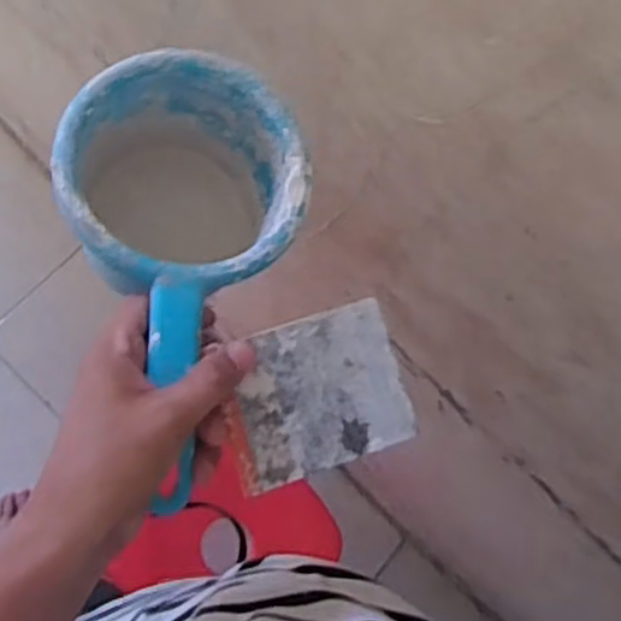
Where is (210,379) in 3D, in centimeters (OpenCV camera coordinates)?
(-5.1, 3.3, 40.3)

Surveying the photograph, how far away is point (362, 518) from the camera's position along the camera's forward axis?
1.594 meters

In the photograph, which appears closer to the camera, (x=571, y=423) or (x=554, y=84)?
(x=554, y=84)

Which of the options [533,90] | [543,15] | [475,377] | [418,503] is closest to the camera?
[543,15]

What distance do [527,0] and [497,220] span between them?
218 millimetres

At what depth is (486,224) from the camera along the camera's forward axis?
67.1cm

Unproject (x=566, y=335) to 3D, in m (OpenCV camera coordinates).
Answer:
(0.215, 0.018, 0.723)

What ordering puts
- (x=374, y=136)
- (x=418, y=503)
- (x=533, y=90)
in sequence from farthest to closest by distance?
(x=418, y=503) > (x=374, y=136) > (x=533, y=90)

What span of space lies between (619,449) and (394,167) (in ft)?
1.114

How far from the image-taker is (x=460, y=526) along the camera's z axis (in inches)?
57.34

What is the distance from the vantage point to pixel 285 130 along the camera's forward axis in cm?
47.3

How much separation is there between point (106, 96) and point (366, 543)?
50.64 inches

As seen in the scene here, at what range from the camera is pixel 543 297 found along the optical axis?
703mm

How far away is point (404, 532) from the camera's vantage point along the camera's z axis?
63.17 inches

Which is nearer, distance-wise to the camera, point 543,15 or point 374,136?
point 543,15

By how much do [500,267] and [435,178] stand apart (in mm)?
104

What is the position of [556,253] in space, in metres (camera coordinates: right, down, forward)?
(0.186, -0.046, 0.640)

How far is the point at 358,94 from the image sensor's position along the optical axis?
2.118 feet

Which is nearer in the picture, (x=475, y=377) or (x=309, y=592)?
(x=309, y=592)

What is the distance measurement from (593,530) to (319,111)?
1.972 feet

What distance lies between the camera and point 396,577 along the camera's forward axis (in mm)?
1612

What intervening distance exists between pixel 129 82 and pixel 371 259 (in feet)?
1.449

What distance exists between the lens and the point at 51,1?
0.923 metres
